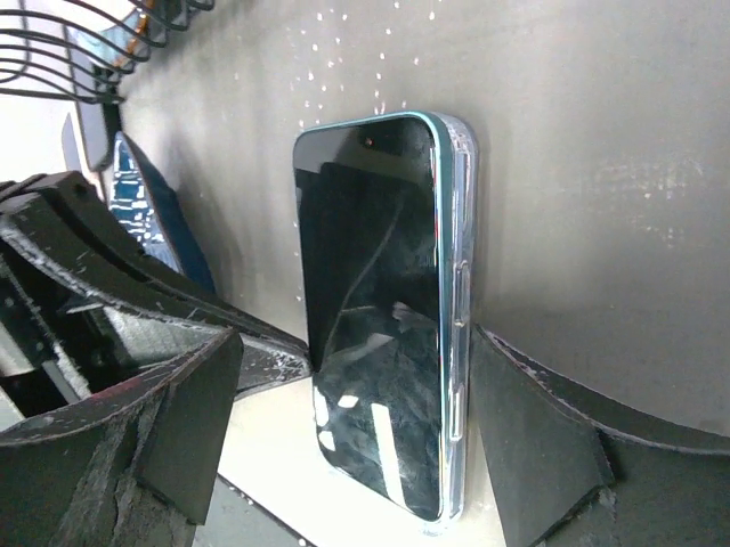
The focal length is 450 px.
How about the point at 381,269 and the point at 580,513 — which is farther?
the point at 381,269

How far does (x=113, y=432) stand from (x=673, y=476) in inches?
3.11

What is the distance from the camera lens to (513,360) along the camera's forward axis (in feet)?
0.367

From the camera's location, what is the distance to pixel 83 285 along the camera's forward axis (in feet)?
0.467

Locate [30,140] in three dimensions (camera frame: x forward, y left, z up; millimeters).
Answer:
(635, 481, 197)

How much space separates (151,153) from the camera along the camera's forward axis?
329 mm

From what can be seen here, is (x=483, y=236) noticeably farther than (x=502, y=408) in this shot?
Yes

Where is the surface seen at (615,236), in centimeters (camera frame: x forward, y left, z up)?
(11.8, -6.7, 1.1)

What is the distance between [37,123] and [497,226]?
2.246 ft

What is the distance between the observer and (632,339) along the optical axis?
0.118 meters

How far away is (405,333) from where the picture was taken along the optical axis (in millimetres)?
149

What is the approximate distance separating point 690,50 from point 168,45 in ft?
0.964

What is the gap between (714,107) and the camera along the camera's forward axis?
0.330ft

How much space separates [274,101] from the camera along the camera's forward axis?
216 millimetres

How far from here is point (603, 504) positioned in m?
0.066

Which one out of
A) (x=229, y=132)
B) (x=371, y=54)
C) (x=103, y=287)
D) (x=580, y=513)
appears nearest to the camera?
(x=580, y=513)

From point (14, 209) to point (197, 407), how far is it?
0.089 m

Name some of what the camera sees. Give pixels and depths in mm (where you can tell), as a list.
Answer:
- clear phone case (460, 296)
- counter (592, 147): 119 mm
